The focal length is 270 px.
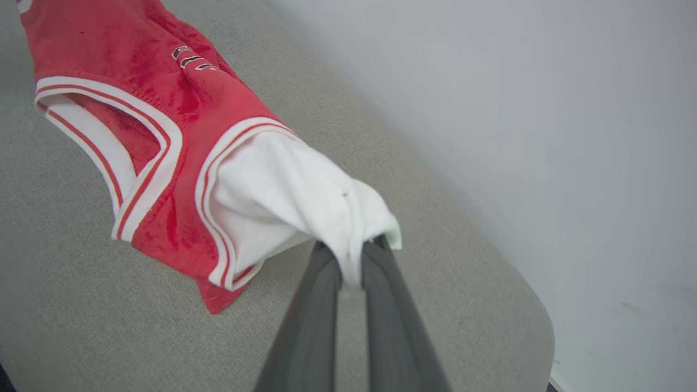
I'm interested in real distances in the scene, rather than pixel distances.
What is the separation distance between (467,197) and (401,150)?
8.80 inches

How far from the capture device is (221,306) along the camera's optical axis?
0.263 meters

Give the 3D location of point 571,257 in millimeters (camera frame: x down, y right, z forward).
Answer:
(123, 428, 492)

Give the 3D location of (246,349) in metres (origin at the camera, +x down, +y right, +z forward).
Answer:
(0.155, -0.100, 0.258)

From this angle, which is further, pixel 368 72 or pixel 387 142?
pixel 368 72

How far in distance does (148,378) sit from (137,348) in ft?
0.095

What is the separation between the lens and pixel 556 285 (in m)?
0.542

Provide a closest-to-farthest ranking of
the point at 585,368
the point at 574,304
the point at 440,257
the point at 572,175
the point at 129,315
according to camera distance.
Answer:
the point at 129,315
the point at 440,257
the point at 572,175
the point at 574,304
the point at 585,368

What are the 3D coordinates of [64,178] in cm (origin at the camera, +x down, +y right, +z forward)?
(-1.6, -30.5, 27.2)

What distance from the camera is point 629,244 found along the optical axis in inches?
16.26

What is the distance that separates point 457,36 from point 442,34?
0.089ft

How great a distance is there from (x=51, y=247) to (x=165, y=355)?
158 mm

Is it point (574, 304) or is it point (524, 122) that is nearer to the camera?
point (524, 122)

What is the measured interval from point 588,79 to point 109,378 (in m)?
0.651

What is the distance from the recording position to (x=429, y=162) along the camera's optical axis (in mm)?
606

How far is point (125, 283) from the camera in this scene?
0.251 m

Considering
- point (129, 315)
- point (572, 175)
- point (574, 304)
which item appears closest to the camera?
point (129, 315)

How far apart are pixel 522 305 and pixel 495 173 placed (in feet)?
0.793

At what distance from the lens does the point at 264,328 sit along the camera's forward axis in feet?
0.882

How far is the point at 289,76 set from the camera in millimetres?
444

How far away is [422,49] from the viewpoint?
49.3 cm

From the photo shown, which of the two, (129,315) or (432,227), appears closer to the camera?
(129,315)

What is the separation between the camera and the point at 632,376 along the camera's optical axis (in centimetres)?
51.2
